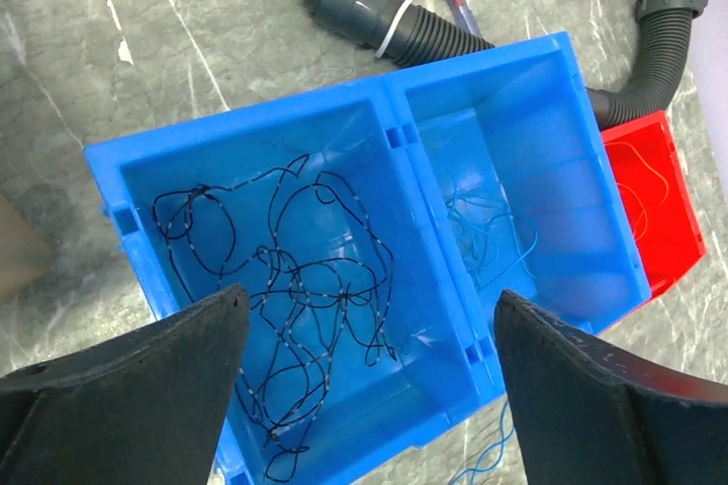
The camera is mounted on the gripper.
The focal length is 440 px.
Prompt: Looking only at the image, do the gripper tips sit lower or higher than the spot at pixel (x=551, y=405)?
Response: higher

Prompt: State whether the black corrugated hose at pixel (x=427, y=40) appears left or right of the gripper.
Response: right

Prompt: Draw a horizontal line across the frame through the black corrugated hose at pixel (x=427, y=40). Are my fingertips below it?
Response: yes

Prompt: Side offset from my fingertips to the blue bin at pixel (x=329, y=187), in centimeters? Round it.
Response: 4 cm to the left

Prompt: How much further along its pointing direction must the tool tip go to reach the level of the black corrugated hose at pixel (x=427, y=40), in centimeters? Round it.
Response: 25 cm

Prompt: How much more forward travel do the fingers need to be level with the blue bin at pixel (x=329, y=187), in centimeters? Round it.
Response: 16 cm

